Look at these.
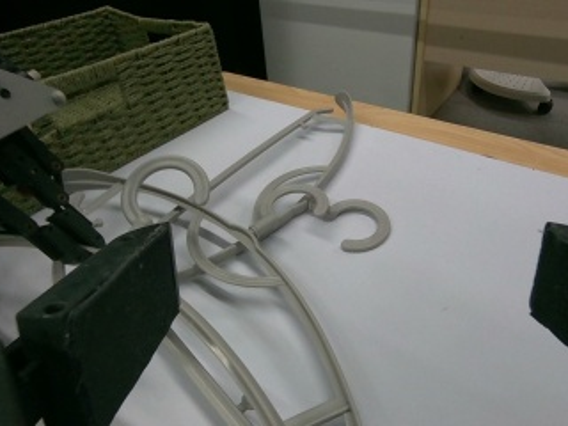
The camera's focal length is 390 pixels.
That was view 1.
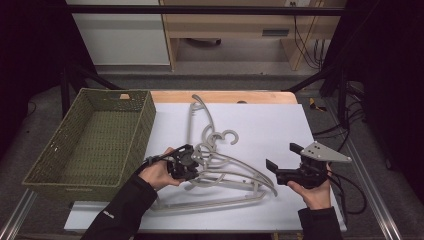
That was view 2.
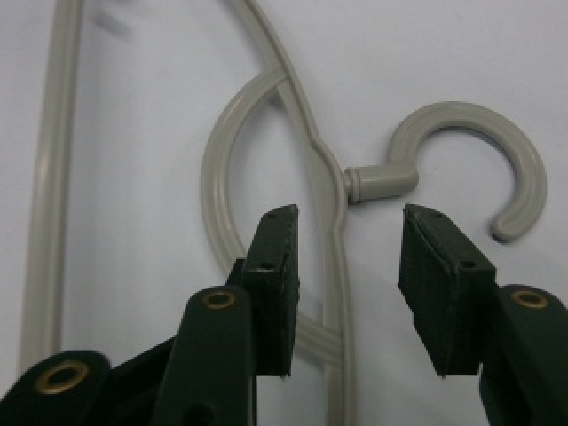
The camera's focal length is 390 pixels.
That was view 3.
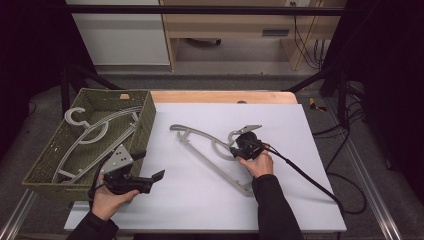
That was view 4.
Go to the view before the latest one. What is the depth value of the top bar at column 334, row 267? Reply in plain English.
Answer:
Close to 0.136 m.
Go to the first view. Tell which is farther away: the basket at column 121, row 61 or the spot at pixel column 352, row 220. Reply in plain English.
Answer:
The basket at column 121, row 61 is further away.
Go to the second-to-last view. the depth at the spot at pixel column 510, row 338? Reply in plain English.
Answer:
Looks like 0.060 m.
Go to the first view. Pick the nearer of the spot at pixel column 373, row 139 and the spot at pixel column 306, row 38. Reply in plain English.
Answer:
The spot at pixel column 373, row 139 is closer.
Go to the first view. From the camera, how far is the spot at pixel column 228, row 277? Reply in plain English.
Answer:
The camera is 0.318 m from the spot at pixel column 228, row 277.
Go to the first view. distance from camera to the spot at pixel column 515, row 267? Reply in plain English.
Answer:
The camera is 0.296 m from the spot at pixel column 515, row 267.
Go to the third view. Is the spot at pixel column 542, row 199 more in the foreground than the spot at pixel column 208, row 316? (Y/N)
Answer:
N
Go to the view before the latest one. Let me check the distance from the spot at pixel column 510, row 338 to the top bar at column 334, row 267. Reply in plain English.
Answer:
It's about 0.078 m.
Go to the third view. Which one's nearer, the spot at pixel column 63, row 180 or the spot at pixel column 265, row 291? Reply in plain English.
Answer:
The spot at pixel column 265, row 291 is closest.
